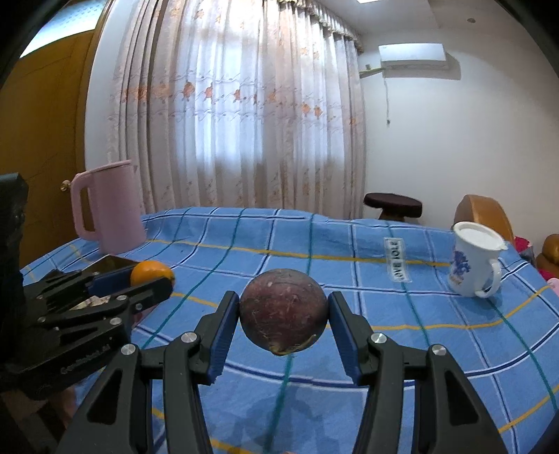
### Is point (x=232, y=63) farther from the camera than the passion fruit at (x=284, y=312), or is it the other way around?
I think point (x=232, y=63).

### What distance is there between point (x=364, y=131) and the passion fruit at (x=284, y=312)?
About 258 cm.

### If you stretched a string from point (x=442, y=232) straight to point (x=336, y=83), how long would it be?
They're about 204 cm apart.

